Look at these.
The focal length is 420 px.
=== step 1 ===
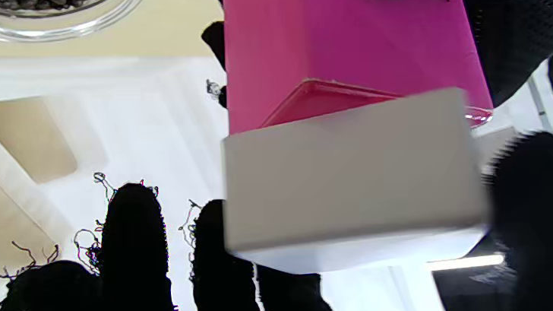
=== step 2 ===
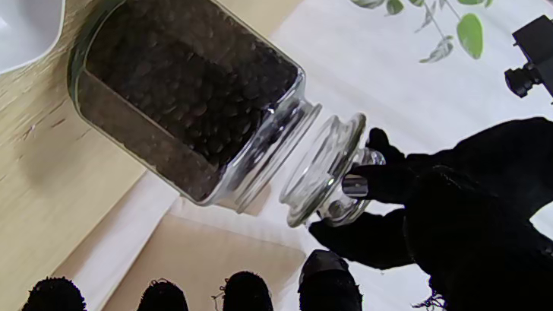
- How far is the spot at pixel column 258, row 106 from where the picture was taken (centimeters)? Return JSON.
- {"value_cm": 24}
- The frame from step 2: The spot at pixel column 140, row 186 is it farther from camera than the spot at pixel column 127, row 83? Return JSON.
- {"value": true}
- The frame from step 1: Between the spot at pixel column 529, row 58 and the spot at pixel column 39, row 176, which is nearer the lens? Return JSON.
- {"value": "spot at pixel column 529, row 58"}
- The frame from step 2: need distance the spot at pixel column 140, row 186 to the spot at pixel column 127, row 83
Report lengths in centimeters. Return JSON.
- {"value_cm": 40}
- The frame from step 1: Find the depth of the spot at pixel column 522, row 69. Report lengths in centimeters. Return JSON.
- {"value_cm": 16}
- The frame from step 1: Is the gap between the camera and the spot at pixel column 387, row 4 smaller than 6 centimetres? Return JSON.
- {"value": false}
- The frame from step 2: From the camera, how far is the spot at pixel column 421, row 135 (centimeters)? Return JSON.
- {"value_cm": 82}
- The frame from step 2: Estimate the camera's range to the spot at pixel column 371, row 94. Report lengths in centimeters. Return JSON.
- {"value_cm": 83}
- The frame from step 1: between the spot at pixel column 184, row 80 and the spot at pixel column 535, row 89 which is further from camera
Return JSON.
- {"value": "spot at pixel column 535, row 89"}
